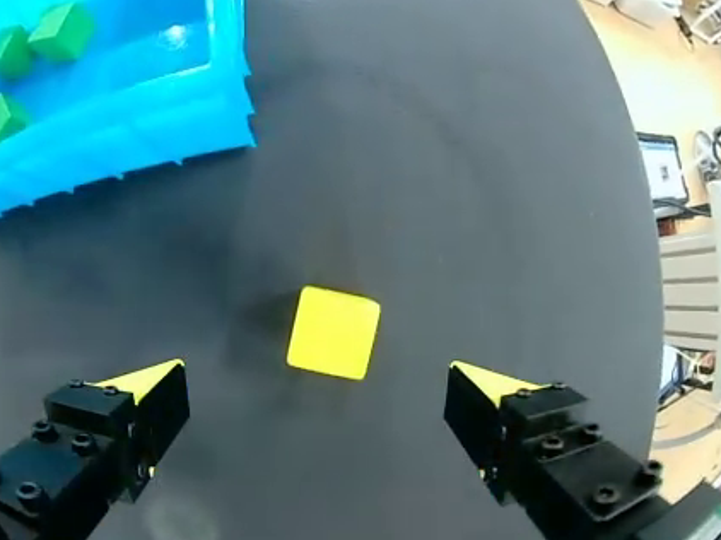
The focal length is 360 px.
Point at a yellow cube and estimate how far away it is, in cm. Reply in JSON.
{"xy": [335, 327], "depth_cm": 13.0}
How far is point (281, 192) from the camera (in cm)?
16.8
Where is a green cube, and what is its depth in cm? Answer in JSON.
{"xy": [62, 36], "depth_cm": 14.9}
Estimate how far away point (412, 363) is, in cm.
15.7
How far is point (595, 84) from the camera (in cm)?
17.5
